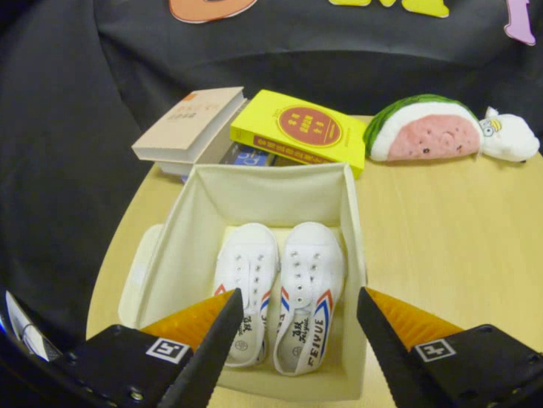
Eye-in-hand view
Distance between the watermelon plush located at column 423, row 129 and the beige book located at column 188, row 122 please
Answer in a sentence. I'd say 0.403 m.
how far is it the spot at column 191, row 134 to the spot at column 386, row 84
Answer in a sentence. My estimate is 0.502 m.
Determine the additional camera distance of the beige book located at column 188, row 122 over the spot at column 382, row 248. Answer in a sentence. The beige book located at column 188, row 122 sits 0.095 m further back.
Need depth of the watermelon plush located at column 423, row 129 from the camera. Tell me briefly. Close to 0.323 m.
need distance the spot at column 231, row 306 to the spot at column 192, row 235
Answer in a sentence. My estimate is 0.146 m.
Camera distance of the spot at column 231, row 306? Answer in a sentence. That's 0.125 m.
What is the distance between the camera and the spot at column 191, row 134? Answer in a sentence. The depth is 0.342 m.
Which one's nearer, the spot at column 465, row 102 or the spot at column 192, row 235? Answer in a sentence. The spot at column 192, row 235 is nearer.
